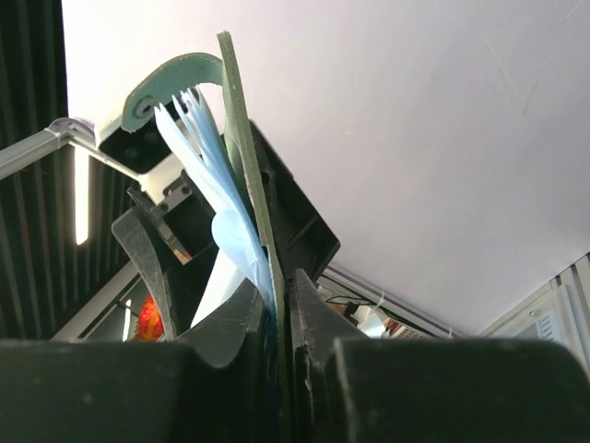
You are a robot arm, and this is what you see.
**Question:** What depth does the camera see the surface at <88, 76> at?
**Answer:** Approximately 71.9 centimetres

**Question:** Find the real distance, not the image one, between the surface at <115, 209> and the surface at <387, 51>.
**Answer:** Approximately 364.6 centimetres

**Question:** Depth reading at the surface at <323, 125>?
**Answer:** Approximately 62.5 centimetres

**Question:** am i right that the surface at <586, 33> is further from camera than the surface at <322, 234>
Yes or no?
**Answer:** Yes

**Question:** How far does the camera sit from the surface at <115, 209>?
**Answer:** Approximately 369.7 centimetres

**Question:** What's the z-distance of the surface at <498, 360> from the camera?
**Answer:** Approximately 3.4 centimetres

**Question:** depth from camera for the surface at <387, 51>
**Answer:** Approximately 53.3 centimetres

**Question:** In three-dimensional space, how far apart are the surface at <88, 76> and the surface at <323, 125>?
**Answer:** Approximately 44.8 centimetres

